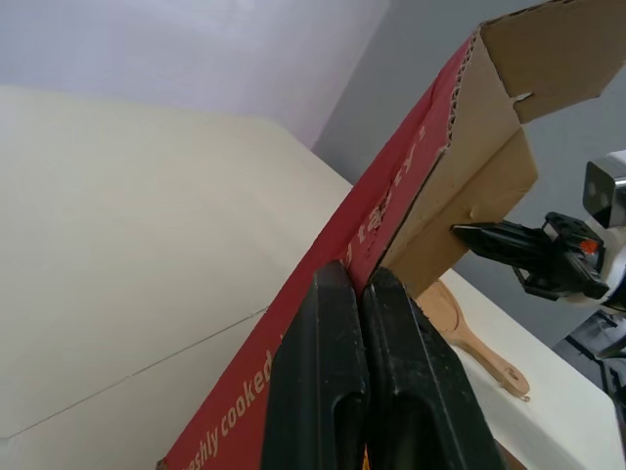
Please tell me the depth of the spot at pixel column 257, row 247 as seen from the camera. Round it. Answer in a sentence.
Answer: The camera is 43 cm from the spot at pixel column 257, row 247.
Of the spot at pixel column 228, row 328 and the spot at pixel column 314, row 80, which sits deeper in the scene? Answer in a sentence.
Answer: That's the spot at pixel column 314, row 80.
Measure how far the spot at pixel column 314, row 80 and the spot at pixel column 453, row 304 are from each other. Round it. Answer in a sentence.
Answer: I'd say 58 cm.
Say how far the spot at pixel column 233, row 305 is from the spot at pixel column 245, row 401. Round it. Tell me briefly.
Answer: About 22 cm apart.
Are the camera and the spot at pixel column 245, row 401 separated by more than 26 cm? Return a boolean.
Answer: False
